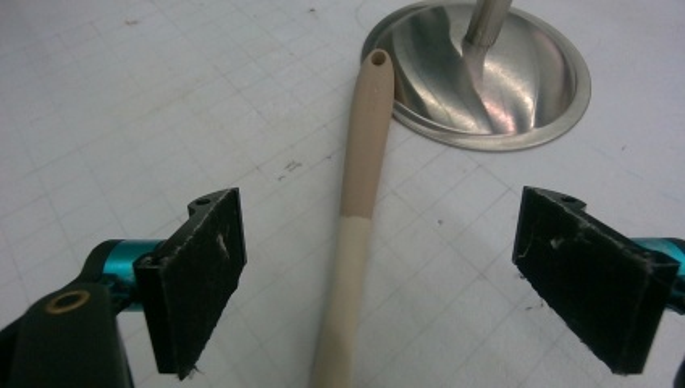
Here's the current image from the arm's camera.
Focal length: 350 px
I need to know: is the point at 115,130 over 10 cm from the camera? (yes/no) Yes.
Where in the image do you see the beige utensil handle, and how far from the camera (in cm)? 356,219, 16.4 cm
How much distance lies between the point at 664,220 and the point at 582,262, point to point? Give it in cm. About 14.7 cm.
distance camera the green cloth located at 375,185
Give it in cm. There isn't a green cloth in this view.
